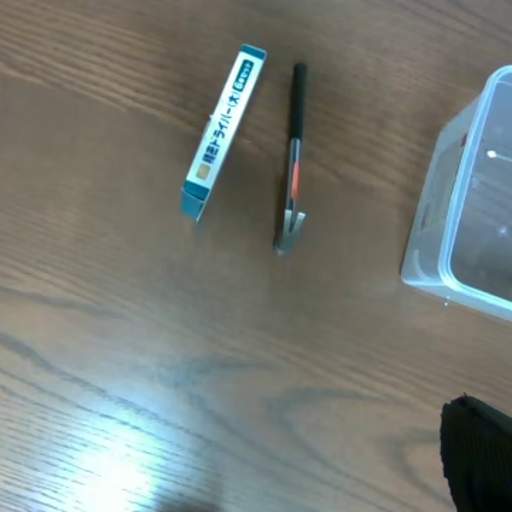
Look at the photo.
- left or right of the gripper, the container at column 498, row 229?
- Right.
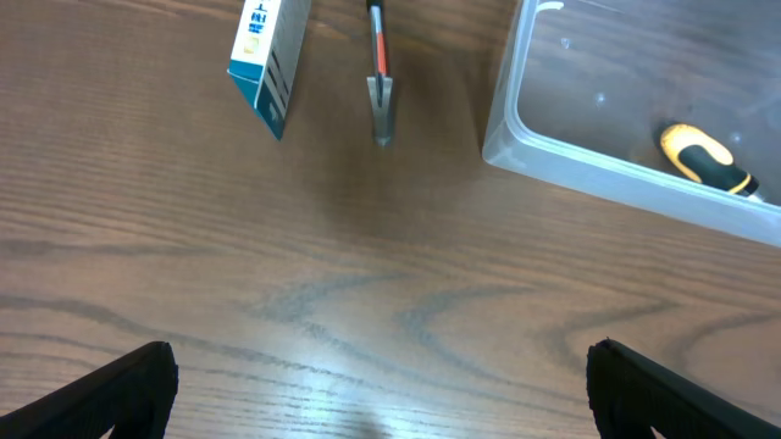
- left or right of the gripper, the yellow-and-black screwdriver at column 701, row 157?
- Right.
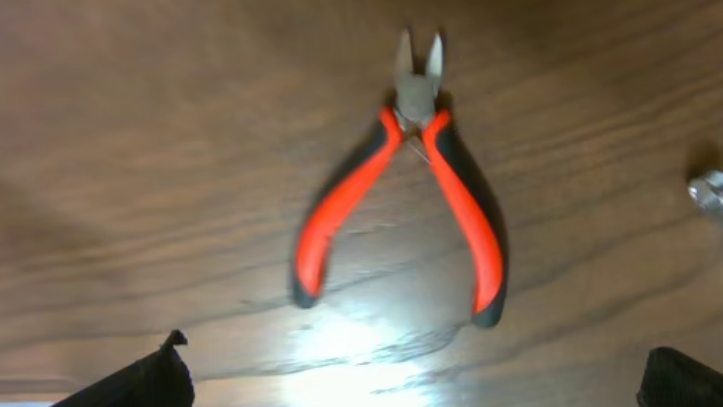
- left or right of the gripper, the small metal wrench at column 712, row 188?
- Right.
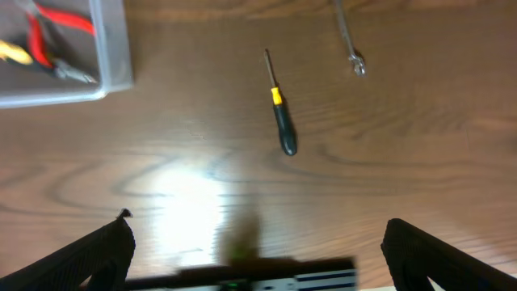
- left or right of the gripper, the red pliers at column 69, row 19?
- Left.
